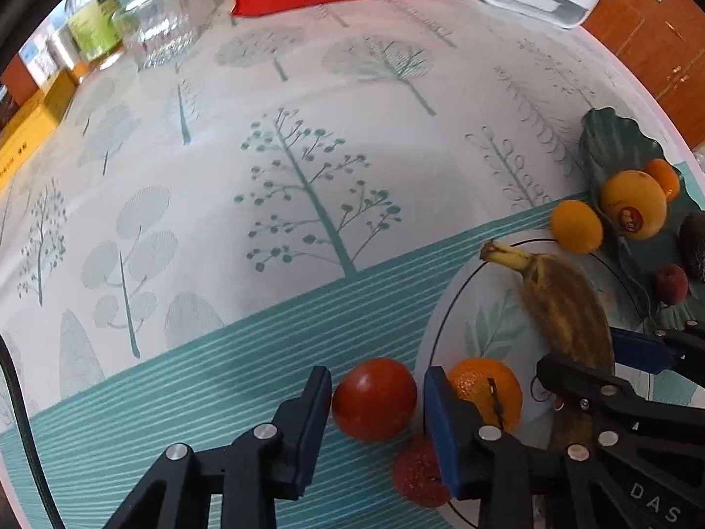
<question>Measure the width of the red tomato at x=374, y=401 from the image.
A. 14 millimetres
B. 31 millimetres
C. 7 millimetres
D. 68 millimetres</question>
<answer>B</answer>
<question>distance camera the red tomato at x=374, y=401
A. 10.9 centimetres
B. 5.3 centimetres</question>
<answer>A</answer>
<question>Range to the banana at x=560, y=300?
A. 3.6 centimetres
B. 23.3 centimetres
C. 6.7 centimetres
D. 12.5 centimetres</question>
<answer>D</answer>
